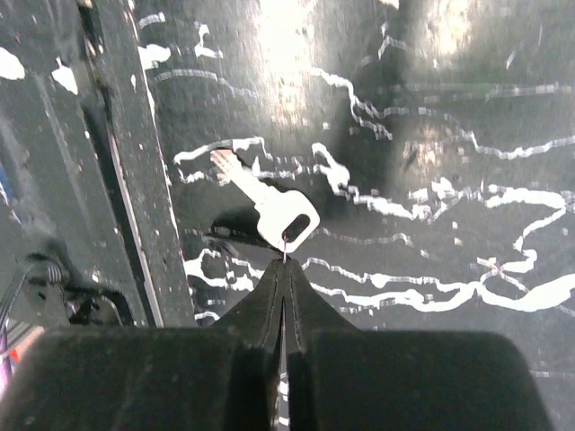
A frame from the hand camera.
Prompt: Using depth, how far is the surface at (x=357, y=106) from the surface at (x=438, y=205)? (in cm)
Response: Roughly 5.1 cm in a straight line.

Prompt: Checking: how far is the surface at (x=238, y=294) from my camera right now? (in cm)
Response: I'd say 19.3 cm.

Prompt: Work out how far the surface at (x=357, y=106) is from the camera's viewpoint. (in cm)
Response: 12.7 cm from the camera.

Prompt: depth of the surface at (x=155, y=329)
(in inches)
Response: 1.3 in, roughly.

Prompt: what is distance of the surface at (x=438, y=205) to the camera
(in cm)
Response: Maybe 14.0 cm.

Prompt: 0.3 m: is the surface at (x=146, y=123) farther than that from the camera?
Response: nope

